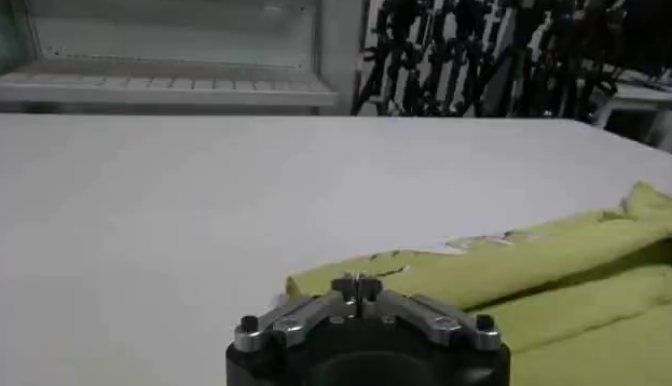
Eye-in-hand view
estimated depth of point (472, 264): 28 centimetres
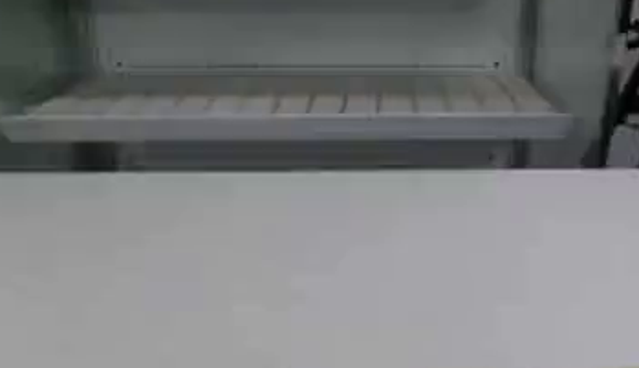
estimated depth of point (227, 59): 131 centimetres
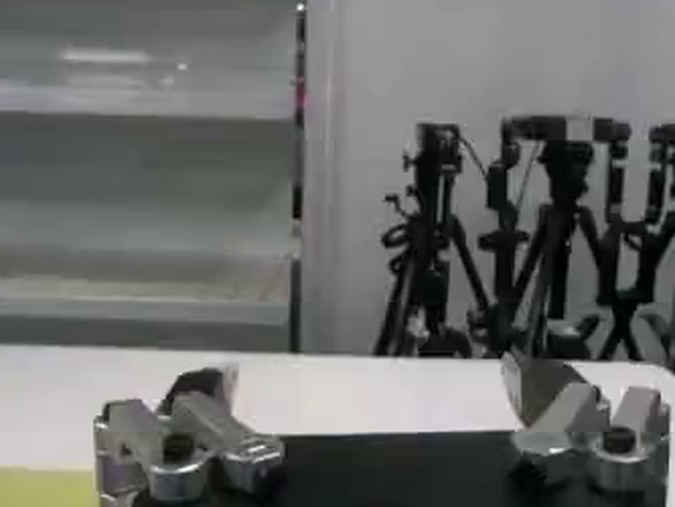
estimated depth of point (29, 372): 70 centimetres
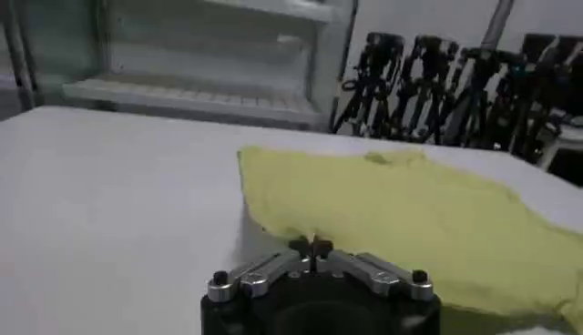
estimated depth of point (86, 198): 36 centimetres
